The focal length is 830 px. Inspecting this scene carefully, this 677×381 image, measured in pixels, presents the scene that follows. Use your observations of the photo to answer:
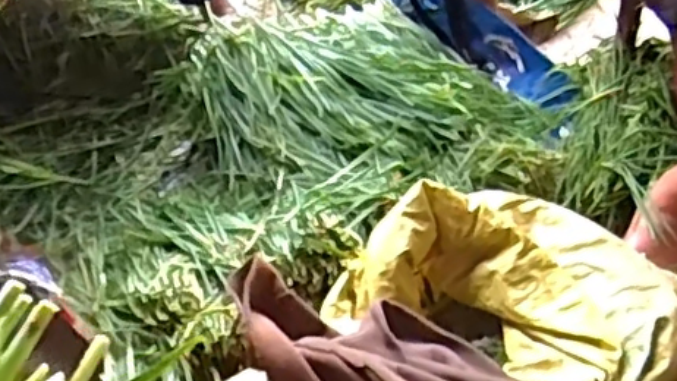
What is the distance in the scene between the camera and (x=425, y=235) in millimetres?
874

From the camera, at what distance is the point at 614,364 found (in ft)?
2.57

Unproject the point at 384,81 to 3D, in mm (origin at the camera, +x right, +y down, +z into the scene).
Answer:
(76, -170, 1314)

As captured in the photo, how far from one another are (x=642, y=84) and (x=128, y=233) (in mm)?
806

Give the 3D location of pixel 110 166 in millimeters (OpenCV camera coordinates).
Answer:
(-373, -39, 1442)

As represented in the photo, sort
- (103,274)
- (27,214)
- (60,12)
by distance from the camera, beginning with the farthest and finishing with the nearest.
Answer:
(60,12) → (27,214) → (103,274)

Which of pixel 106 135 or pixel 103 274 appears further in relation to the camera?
pixel 106 135

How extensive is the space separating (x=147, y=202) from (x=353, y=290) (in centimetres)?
51.8

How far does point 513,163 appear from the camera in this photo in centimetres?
121.7

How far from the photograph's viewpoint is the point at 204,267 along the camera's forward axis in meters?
1.14

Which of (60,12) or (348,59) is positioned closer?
(348,59)

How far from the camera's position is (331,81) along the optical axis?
1.33 metres

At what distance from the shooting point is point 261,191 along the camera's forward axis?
4.226 ft

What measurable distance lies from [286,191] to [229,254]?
0.15 meters

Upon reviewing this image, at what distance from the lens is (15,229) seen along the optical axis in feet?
4.44

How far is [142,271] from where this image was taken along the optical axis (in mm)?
1143

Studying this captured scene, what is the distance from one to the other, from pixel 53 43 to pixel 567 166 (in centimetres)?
92.6

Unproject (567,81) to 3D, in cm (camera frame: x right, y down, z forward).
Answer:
(37.4, -17.7, 133.0)

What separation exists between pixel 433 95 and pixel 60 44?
0.68 meters

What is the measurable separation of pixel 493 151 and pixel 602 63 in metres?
0.26

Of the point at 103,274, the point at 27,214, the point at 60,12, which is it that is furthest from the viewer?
the point at 60,12

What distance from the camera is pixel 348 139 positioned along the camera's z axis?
1.28 m

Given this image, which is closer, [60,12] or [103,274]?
[103,274]
